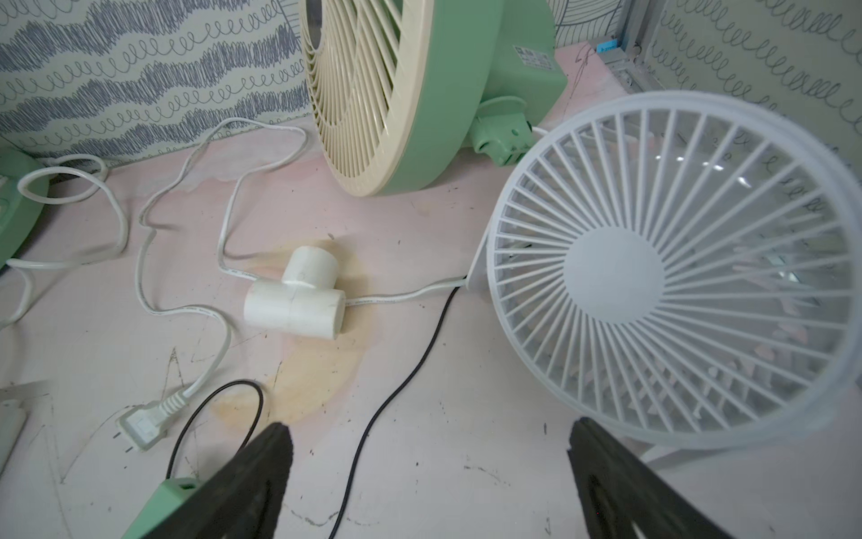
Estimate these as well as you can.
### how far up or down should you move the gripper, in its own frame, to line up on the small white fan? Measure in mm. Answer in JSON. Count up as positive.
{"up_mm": 41}

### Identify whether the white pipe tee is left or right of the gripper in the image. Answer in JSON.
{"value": "left"}

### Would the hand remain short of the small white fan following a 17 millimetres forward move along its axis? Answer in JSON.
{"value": true}

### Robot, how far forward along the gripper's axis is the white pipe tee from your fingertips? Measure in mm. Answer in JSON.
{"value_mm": 107}

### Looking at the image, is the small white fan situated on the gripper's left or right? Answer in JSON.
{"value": "right"}

